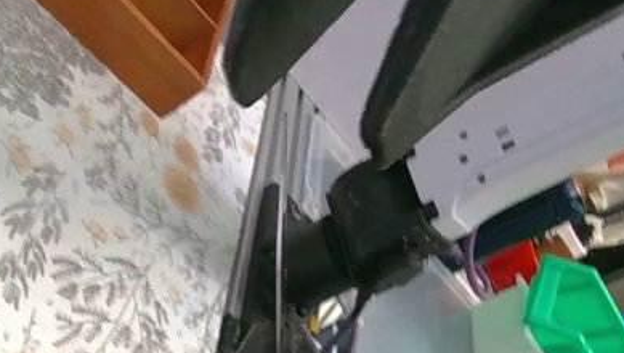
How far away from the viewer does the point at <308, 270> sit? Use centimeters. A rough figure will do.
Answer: 52
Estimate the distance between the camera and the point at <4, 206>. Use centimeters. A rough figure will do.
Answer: 37
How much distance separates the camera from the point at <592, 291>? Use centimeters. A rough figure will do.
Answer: 92
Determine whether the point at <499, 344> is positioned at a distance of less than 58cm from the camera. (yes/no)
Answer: no
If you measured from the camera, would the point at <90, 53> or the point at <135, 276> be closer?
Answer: point at <135, 276>
